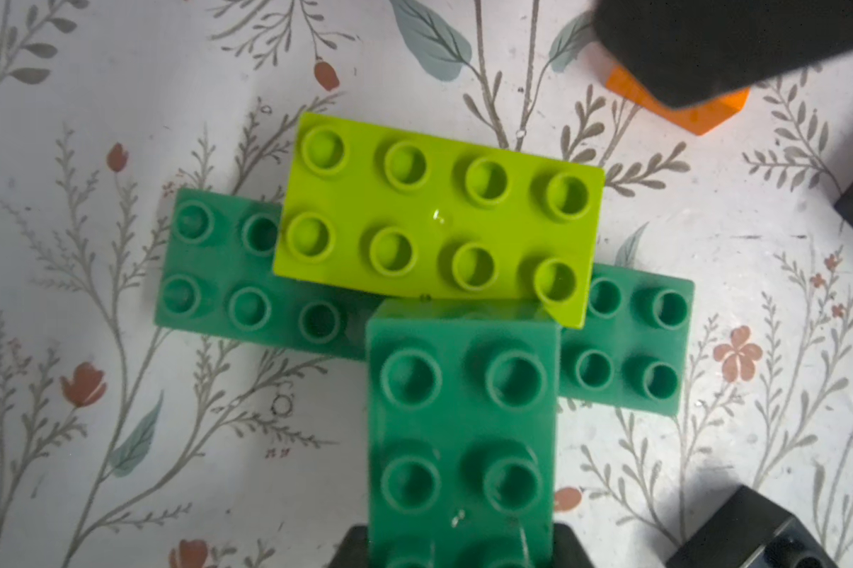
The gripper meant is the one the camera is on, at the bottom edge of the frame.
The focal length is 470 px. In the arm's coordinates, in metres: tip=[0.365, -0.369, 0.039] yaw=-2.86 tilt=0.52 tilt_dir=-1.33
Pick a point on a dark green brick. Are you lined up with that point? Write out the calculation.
Dark green brick: pixel (459, 433)
Where the gripper would land: (467, 547)
Error right in the picture: about -0.002 m
Error up in the picture: about 0.027 m
Picture right, in the arm's axes = (cos(yaw), sin(yaw)) = (cos(-2.86), sin(-2.86)) = (-0.961, -0.278)
Picture up, in the arm's axes = (-sin(yaw), cos(yaw)) = (0.278, -0.961)
Move = error right * picture right + error up * picture up = -0.002 * (-0.961, -0.278) + 0.027 * (0.278, -0.961) = (0.009, -0.025) m
Target = tip + move = (0.365, -0.369) + (0.009, -0.025) = (0.374, -0.394) m
Length of the move = sqrt(0.009^2 + (-0.025)^2) = 0.027 m
Lined up (within 0.02 m)? 0.027 >= 0.02, so no
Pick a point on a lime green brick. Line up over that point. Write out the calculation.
Lime green brick: pixel (437, 221)
Where the gripper would land: (467, 547)
Error right in the picture: about -0.005 m
Error up in the picture: about 0.061 m
Picture right, in the arm's axes = (cos(yaw), sin(yaw)) = (cos(-2.86), sin(-2.86)) = (-0.961, -0.278)
Picture up, in the arm's axes = (-sin(yaw), cos(yaw)) = (0.278, -0.961)
Move = error right * picture right + error up * picture up = -0.005 * (-0.961, -0.278) + 0.061 * (0.278, -0.961) = (0.022, -0.057) m
Target = tip + move = (0.365, -0.369) + (0.022, -0.057) = (0.387, -0.426) m
Length of the move = sqrt(0.022^2 + (-0.057)^2) = 0.061 m
Lined up already (within 0.02 m)? 0.061 >= 0.02, so no
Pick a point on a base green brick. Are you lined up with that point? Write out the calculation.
Base green brick: pixel (231, 285)
Where the gripper would land: (467, 547)
Error right in the picture: about -0.057 m
Error up in the picture: about 0.050 m
Picture right, in the arm's axes = (cos(yaw), sin(yaw)) = (cos(-2.86), sin(-2.86)) = (-0.961, -0.278)
Picture up, in the arm's axes = (-sin(yaw), cos(yaw)) = (0.278, -0.961)
Move = error right * picture right + error up * picture up = -0.057 * (-0.961, -0.278) + 0.050 * (0.278, -0.961) = (0.069, -0.032) m
Target = tip + move = (0.365, -0.369) + (0.069, -0.032) = (0.434, -0.401) m
Length of the move = sqrt(0.069^2 + (-0.032)^2) = 0.076 m
Lined up (within 0.02 m)? 0.076 >= 0.02, so no
